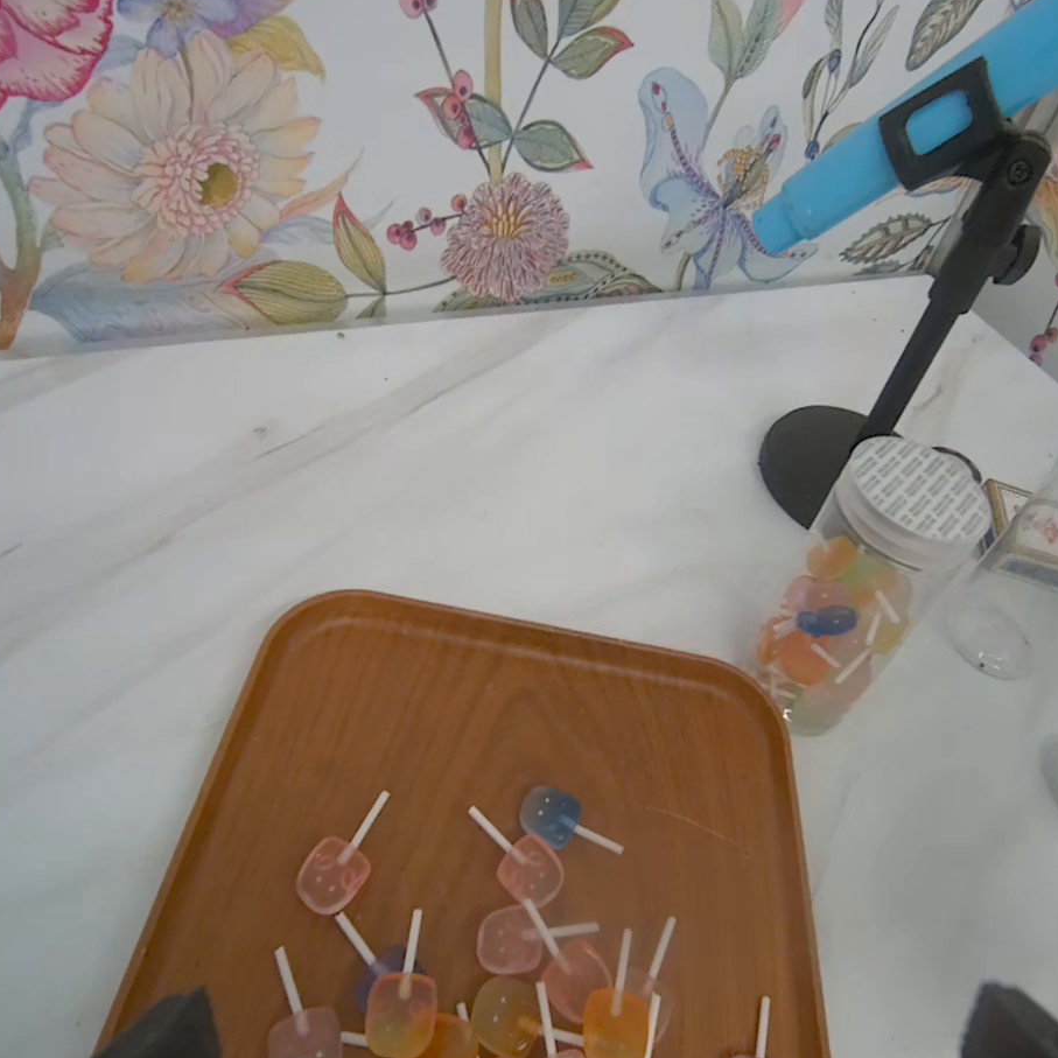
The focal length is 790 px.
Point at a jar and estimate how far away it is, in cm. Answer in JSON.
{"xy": [897, 531], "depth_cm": 27.2}
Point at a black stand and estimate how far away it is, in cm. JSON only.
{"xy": [997, 156], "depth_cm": 35.9}
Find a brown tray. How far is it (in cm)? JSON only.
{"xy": [446, 706], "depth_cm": 32.1}
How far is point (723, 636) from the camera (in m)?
0.384
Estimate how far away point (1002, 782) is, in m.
0.367
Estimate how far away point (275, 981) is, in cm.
24.7
